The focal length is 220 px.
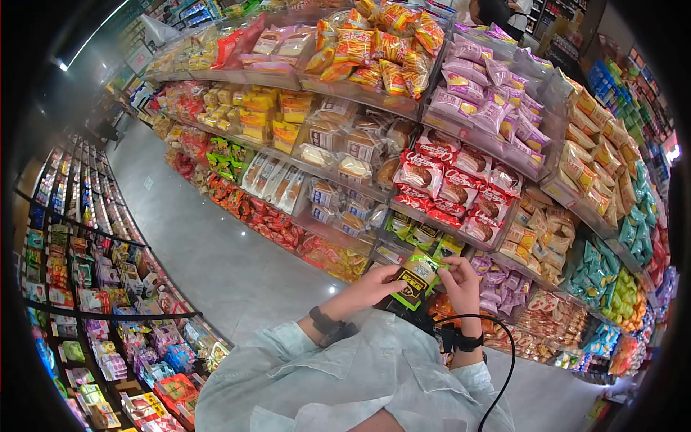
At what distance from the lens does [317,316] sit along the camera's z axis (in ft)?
1.294

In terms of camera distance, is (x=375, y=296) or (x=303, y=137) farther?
(x=303, y=137)

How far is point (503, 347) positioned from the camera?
26.84 inches

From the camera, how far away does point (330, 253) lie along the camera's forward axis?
35.06 inches

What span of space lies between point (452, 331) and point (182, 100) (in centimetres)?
141.8

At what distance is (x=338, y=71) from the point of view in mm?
371

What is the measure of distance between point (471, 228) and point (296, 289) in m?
1.290

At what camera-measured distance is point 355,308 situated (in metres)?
0.418

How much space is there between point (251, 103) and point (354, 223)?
54.8 cm

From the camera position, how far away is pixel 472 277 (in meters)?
0.380

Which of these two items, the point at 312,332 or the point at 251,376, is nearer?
the point at 251,376

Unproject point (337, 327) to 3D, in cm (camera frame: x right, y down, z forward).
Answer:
(-2.5, 21.9, 40.3)

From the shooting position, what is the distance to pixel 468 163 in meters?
0.430

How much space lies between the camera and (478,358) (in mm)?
338

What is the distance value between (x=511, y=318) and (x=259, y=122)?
112.6 centimetres

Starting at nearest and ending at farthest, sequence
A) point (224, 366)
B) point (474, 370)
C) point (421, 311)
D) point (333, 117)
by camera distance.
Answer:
1. point (224, 366)
2. point (474, 370)
3. point (421, 311)
4. point (333, 117)

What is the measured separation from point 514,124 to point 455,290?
36.2cm

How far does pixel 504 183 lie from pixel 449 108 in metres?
0.216

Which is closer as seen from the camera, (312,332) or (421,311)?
(312,332)

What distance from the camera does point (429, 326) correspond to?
0.461m

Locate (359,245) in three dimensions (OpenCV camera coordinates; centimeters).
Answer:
(3.7, 10.5, 84.1)

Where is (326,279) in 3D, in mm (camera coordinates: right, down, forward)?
(-164, 431, 1493)

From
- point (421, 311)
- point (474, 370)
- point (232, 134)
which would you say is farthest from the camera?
point (232, 134)
